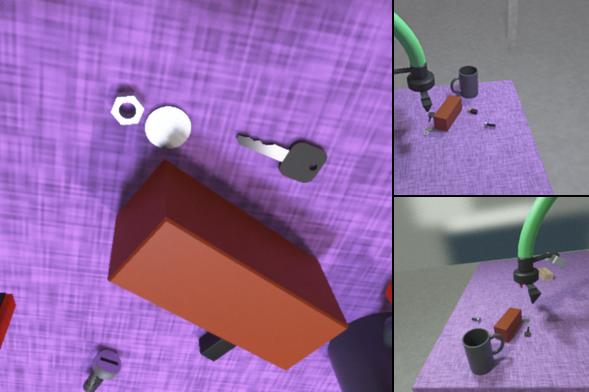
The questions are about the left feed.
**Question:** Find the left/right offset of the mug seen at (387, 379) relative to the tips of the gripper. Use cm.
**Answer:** right by 11.8 cm

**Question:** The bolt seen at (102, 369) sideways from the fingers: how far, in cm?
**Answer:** left by 5.0 cm

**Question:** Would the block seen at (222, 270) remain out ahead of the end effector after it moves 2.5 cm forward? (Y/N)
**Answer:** Y

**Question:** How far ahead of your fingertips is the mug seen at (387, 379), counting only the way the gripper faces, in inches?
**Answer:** 2.4 in

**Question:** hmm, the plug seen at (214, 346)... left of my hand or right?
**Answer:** right

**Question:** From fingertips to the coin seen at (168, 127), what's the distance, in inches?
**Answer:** 4.1 in

